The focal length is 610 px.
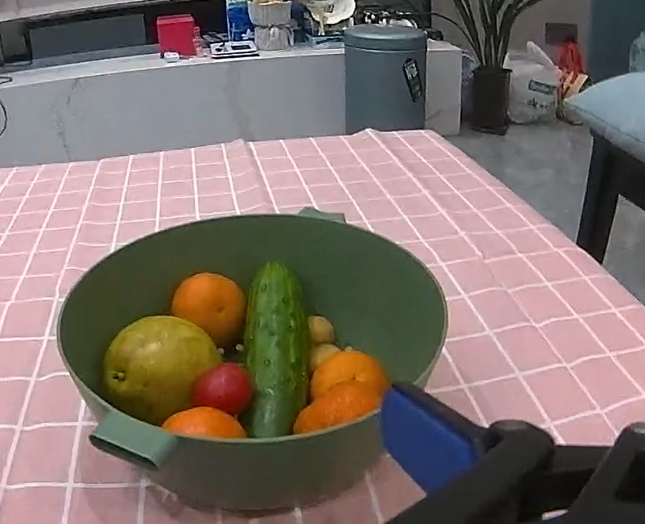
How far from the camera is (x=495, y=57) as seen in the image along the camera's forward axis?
2059 millimetres

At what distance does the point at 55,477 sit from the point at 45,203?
35.6 centimetres

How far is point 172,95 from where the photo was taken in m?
1.778

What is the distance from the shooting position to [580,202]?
1632mm

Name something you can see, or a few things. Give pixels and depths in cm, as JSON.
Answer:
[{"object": "yellow-green pear", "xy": [160, 368], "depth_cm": 27.5}, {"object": "cucumber", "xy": [276, 348], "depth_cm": 31.4}, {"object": "small red fruit", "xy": [223, 388], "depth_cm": 27.6}, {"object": "green bowl", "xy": [393, 295], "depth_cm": 33.3}, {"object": "grey bin", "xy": [386, 78], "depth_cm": 167.1}, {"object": "TV console", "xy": [115, 99], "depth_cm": 173.6}]

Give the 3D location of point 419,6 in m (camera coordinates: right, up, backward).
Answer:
(0.387, 0.918, -2.092)

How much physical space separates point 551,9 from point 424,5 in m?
0.602

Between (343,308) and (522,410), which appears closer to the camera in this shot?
(522,410)

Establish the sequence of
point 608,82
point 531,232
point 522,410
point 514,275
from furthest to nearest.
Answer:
point 608,82, point 531,232, point 514,275, point 522,410

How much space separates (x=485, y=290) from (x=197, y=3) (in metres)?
1.814

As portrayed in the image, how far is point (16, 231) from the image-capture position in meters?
0.484

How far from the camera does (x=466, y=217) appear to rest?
0.500 meters

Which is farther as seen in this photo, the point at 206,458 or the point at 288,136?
the point at 288,136

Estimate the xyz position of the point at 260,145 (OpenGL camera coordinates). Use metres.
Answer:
(-0.069, 0.131, -0.677)

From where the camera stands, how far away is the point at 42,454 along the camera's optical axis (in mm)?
260

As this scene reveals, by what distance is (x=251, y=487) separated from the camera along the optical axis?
0.729 ft

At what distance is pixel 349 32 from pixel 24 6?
1079 millimetres

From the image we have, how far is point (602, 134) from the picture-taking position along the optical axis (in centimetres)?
70.2
